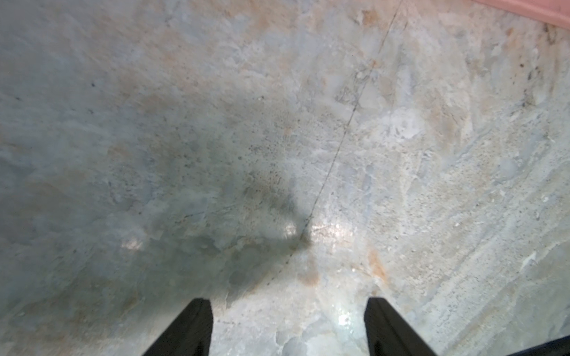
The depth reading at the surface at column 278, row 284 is 0.12 meters.
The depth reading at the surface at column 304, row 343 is 0.13 meters.
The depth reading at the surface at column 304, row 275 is 0.12 meters.
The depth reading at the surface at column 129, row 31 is 0.08 meters.
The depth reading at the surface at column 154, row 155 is 0.09 meters.
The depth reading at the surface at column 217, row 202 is 0.10 meters.
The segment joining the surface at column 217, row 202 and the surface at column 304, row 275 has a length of 0.06 meters.
